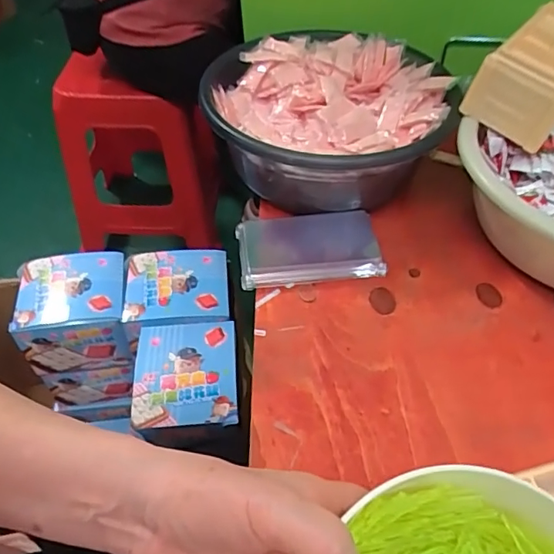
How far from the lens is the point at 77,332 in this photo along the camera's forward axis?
2.610ft

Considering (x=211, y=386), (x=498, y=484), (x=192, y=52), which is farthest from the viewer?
(x=192, y=52)

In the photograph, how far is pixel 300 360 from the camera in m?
0.420

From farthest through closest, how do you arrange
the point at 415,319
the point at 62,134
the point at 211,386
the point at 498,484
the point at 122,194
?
the point at 122,194 > the point at 62,134 > the point at 211,386 > the point at 415,319 > the point at 498,484

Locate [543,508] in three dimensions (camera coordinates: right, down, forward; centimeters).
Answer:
(13.0, 11.3, 24.9)

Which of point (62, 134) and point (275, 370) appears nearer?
point (275, 370)

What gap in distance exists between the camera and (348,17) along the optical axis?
2.126ft

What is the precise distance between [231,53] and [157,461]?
47.4 cm

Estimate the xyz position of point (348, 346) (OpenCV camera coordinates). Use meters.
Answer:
(0.061, 0.060, 0.437)

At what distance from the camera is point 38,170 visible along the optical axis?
1.731 metres

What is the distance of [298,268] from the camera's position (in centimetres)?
47.3

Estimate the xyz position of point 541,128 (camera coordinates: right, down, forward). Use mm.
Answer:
(245, -138, 472)

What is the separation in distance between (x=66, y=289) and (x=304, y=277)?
0.500m

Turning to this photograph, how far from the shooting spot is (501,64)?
448 mm

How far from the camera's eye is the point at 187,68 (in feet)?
3.461

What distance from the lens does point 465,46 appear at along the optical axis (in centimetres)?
63.7

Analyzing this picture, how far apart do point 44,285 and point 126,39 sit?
0.532 metres

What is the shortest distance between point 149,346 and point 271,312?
36.1 cm

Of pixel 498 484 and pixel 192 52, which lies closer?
pixel 498 484

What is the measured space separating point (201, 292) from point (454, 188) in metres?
0.424

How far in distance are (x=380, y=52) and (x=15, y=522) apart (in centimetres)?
58.1

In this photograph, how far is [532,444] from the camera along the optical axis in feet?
1.243

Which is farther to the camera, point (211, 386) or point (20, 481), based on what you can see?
point (211, 386)
